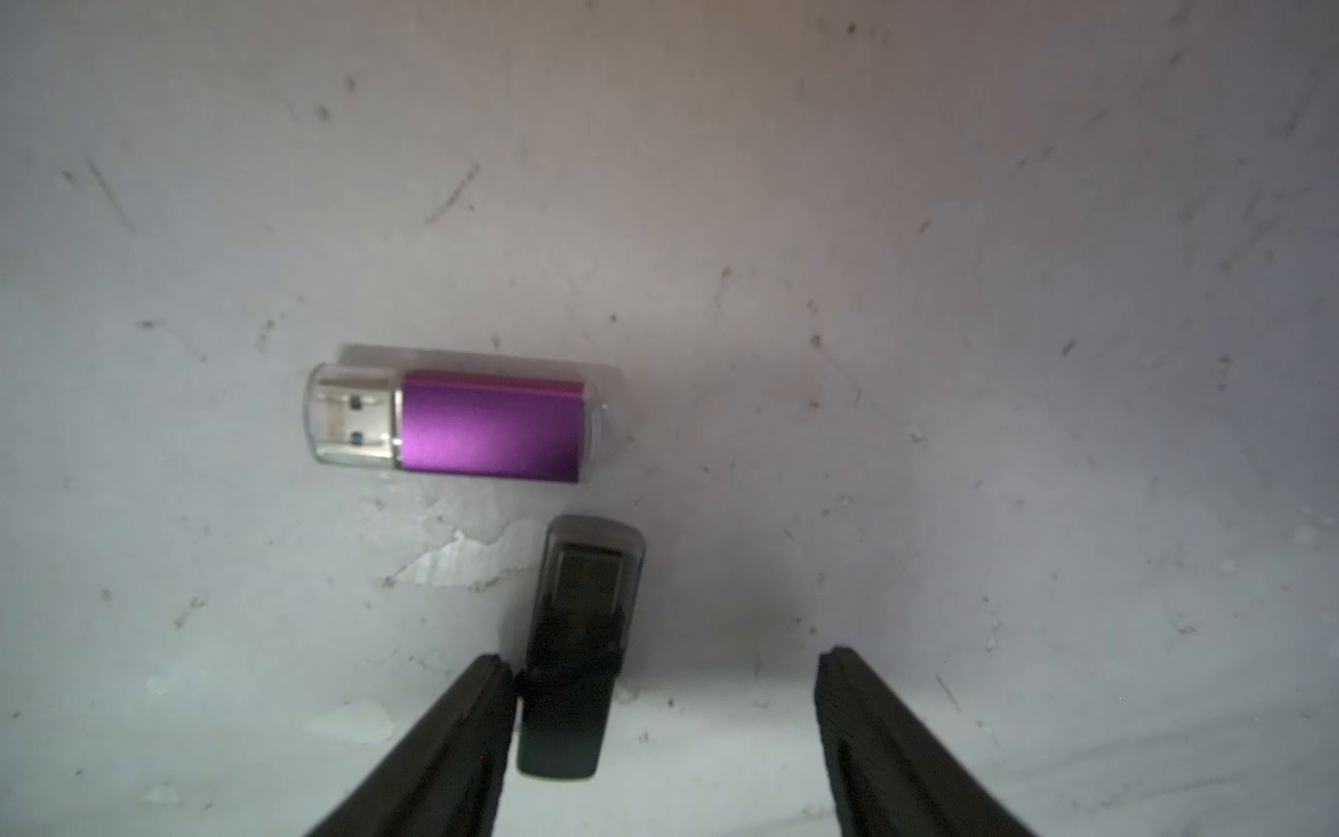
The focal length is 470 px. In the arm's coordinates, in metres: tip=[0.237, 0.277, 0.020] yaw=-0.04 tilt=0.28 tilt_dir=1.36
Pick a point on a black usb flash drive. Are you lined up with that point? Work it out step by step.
Black usb flash drive: at (577, 636)
Going straight down, the gripper lands at: (663, 650)
Error right in the picture ≈ -0.017 m
Error up in the picture ≈ 0.011 m
Picture right, in the arm's axes = (cos(yaw), sin(yaw)) = (cos(-0.04), sin(-0.04)) = (0.999, -0.040)
Picture up, in the arm's axes = (-sin(yaw), cos(yaw)) = (0.040, 0.999)
Move = error right * picture right + error up * picture up = -0.017 * (0.999, -0.040) + 0.011 * (0.040, 0.999) = (-0.017, 0.012) m
Target = tip + move = (0.237, 0.277) + (-0.017, 0.012) = (0.220, 0.289) m
Distance to move = sqrt((-0.017)^2 + 0.012^2) = 0.021 m
Lined up (within 0.02 m)? 0.021 >= 0.02, so no
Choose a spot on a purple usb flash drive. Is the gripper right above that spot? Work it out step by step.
Purple usb flash drive: at (493, 423)
Going straight down, the gripper lands at: (663, 650)
Error right in the picture ≈ -0.030 m
Error up in the picture ≈ 0.050 m
Picture right, in the arm's axes = (cos(yaw), sin(yaw)) = (cos(-0.04), sin(-0.04)) = (0.999, -0.040)
Picture up, in the arm's axes = (-sin(yaw), cos(yaw)) = (0.040, 0.999)
Move = error right * picture right + error up * picture up = -0.030 * (0.999, -0.040) + 0.050 * (0.040, 0.999) = (-0.028, 0.051) m
Target = tip + move = (0.237, 0.277) + (-0.028, 0.051) = (0.209, 0.328) m
Distance to move = sqrt((-0.028)^2 + 0.051^2) = 0.058 m
Lined up (within 0.02 m)? 0.058 >= 0.02, so no
